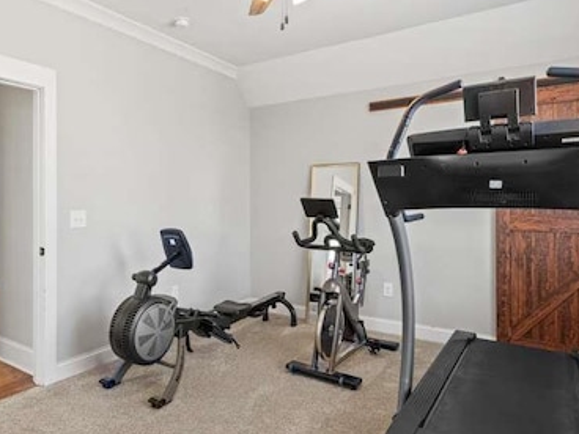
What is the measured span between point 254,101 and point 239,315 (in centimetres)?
262

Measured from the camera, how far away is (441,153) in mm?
2161

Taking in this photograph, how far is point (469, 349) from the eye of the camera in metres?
2.91

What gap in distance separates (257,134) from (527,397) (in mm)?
3631

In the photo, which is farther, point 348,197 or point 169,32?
point 348,197

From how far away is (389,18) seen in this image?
11.8 feet

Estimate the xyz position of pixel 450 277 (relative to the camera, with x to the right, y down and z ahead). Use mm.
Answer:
(1377, 527, 4131)

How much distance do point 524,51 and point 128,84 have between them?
314 cm

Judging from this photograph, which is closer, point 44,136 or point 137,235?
point 44,136

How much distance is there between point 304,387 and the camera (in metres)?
3.04

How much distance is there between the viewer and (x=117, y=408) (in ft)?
8.60

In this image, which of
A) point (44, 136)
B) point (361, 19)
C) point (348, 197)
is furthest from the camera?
point (348, 197)

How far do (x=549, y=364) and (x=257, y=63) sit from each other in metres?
3.55

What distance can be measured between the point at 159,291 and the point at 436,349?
2385mm

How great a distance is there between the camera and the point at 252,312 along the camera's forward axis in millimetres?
3491

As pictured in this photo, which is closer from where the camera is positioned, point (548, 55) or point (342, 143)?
point (548, 55)

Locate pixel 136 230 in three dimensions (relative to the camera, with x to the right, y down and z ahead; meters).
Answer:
(-1.28, 0.11, 3.60)

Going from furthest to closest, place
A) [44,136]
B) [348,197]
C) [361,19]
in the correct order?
1. [348,197]
2. [361,19]
3. [44,136]

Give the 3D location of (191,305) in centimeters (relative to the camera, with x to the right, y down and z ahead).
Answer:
(-95, 85, 421)

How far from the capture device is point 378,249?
4.40 meters

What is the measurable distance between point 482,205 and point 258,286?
3.45 meters

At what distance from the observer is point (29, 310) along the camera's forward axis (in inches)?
124

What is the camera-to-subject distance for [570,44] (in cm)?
360
